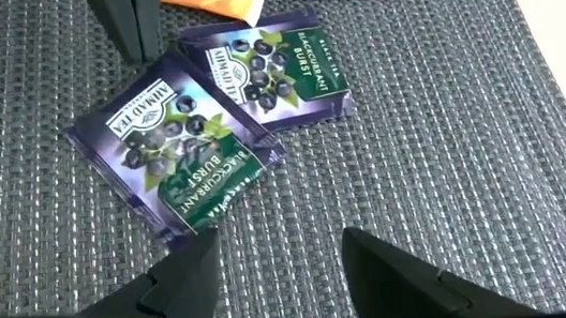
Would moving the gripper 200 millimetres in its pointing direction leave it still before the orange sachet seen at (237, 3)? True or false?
False.
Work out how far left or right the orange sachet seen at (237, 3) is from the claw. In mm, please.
Left: 20 millimetres.
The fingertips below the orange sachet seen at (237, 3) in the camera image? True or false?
True.
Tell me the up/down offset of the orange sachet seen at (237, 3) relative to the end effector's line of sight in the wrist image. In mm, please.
Up: 80 millimetres.
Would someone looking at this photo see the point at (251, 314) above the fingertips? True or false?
False.
